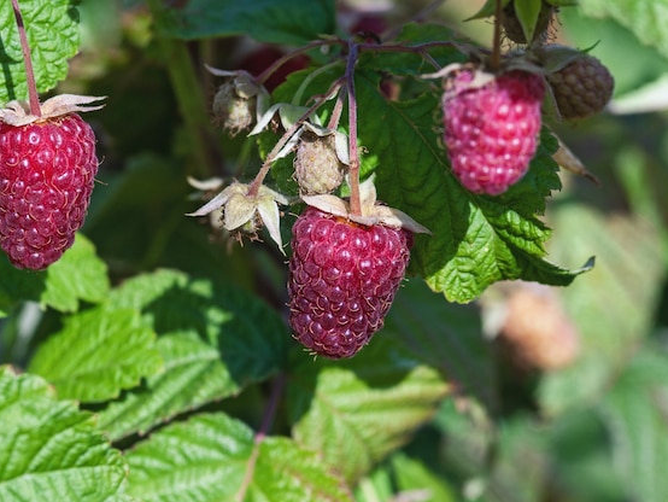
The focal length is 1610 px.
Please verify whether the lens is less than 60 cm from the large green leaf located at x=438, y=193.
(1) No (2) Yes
(2) Yes
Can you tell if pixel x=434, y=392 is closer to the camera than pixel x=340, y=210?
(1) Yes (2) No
(2) No
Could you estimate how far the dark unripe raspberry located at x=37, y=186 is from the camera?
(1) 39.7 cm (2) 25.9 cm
(2) 25.9 cm
